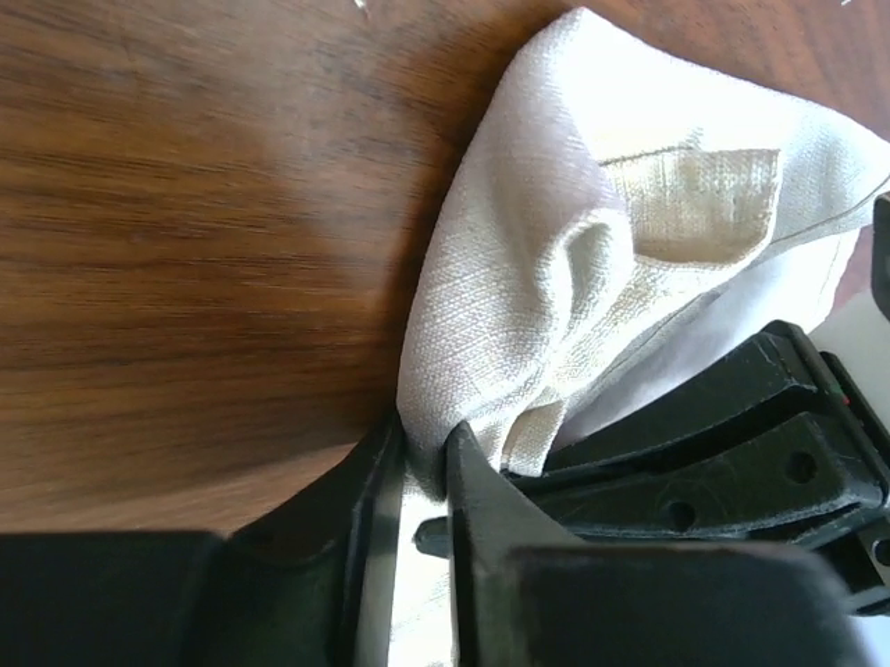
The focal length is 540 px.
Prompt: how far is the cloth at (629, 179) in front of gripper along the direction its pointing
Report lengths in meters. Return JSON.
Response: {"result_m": 0.035}

